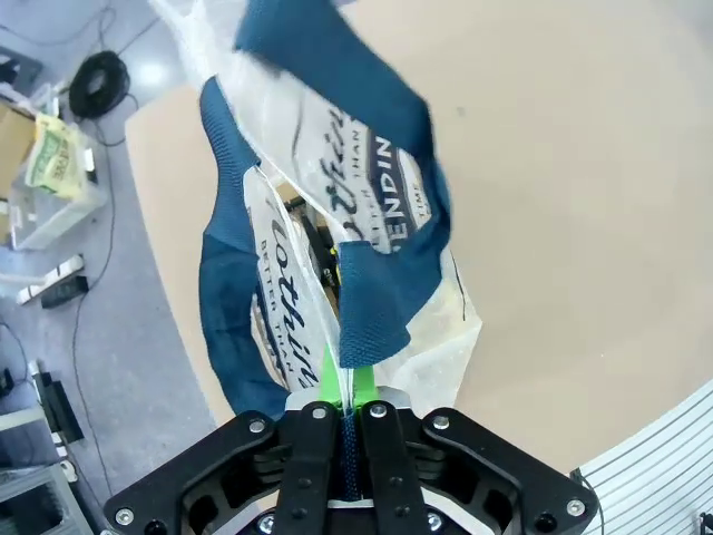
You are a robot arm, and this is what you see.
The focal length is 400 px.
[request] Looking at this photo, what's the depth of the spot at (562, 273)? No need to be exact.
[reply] Roughly 38 cm.
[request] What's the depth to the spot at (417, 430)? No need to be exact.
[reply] Roughly 11 cm.
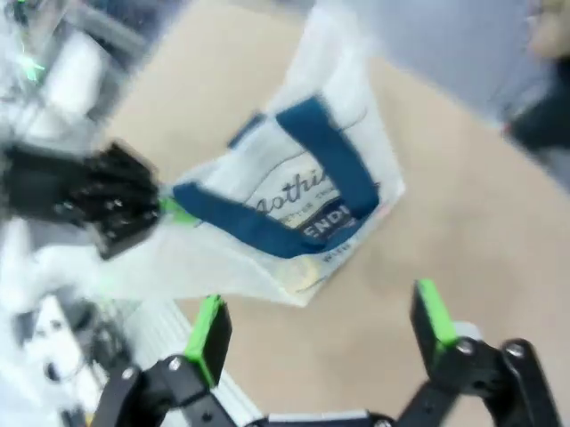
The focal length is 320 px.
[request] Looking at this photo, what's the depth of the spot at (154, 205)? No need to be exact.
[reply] Roughly 25 cm.
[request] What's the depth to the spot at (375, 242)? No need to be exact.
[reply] Roughly 38 cm.
